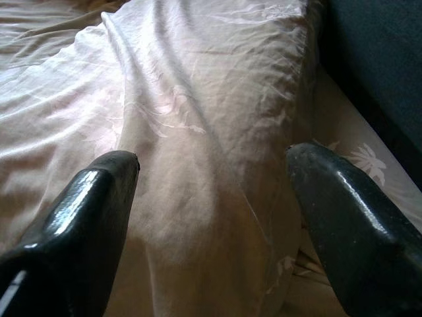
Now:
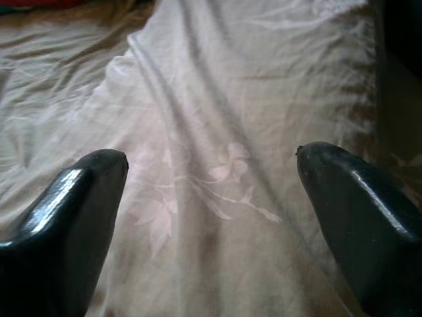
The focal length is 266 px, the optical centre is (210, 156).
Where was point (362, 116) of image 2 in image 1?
[286, 88]
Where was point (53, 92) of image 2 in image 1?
[16, 57]
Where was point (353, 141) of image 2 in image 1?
[275, 100]
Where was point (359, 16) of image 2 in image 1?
[296, 24]
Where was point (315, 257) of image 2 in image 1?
[228, 162]
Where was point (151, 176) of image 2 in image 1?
[105, 109]
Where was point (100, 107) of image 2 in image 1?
[65, 61]
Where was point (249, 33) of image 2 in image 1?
[209, 23]
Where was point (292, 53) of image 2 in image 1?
[240, 39]
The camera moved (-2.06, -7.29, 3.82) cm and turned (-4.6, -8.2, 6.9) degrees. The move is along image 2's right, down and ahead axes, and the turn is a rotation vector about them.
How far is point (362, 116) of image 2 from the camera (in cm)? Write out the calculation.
Match in image 1: (286, 88)
Lens distortion: small
With the camera's turn undone = (286, 88) rotated by (4.6, 8.2, -6.9) degrees = (321, 49)
Parallax in y = 49 − 116 = -67 px
Pixels from centre = 49 − 156 = -107 px
Depth = (focal length × move down − pixels from centre × move ahead) ÷ parallax = (266 × (-7.29) − (-107) × 3.82) ÷ (-67) = (-1939.14 − (-408.74)) ÷ (-67) = -1530.4 ÷ (-67) = 22.8 cm
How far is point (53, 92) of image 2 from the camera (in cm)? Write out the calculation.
Match in image 1: (16, 57)
Lens distortion: small
With the camera's turn undone = (16, 57) rotated by (4.6, 8.2, -6.9) degrees = (54, 63)
Parallax in y = 63 − 92 = -29 px
Pixels from centre = 63 − 156 = -93 px
Depth = (focal length × move down − pixels from centre × move ahead) ÷ parallax = (266 × (-7.29) − (-93) × 3.82) ÷ (-29) = (-1939.14 − (-355.26)) ÷ (-29) = -1583.88 ÷ (-29) = 54.6 cm
